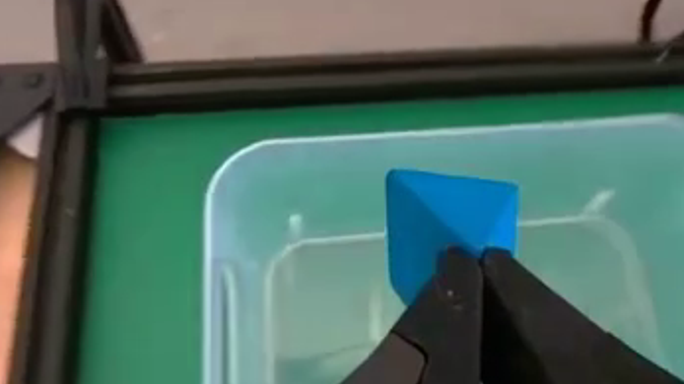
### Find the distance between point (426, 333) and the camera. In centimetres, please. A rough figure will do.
7

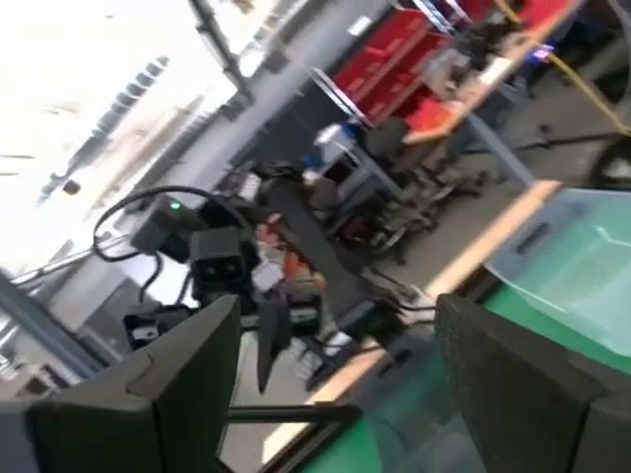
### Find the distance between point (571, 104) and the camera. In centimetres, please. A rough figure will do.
319

